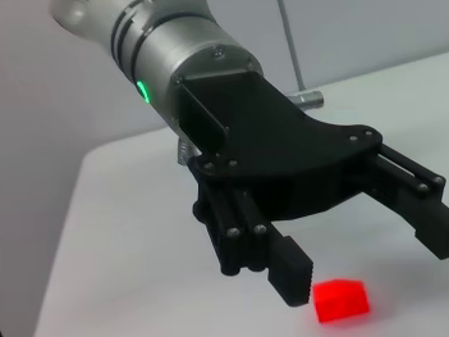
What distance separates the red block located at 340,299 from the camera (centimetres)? 46.7 centimetres or so.
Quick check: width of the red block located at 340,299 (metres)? Somewhere near 0.023 metres.
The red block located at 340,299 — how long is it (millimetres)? Maybe 33 millimetres.
